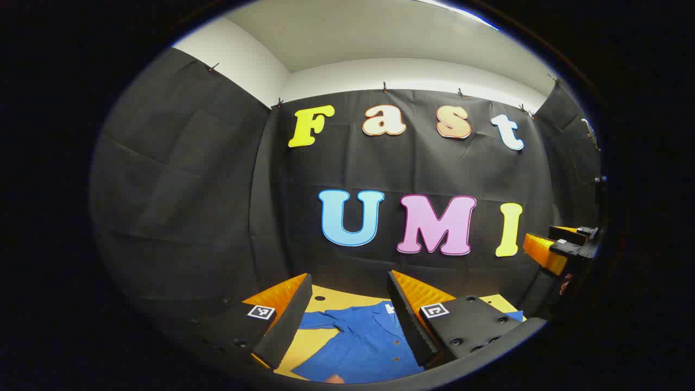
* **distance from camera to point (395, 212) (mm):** 800
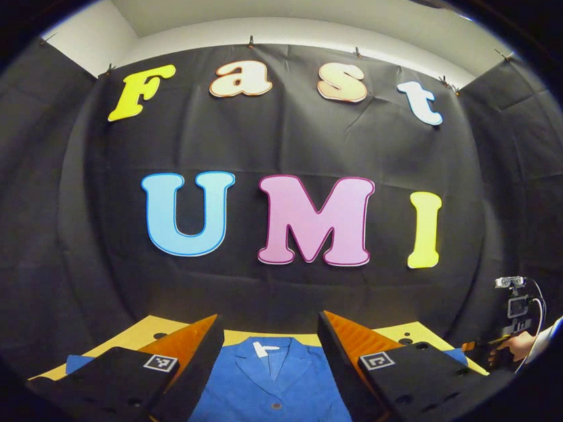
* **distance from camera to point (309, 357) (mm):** 479
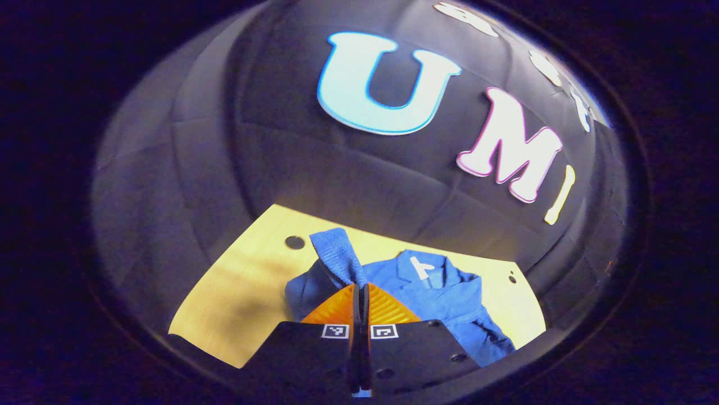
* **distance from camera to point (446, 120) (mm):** 346
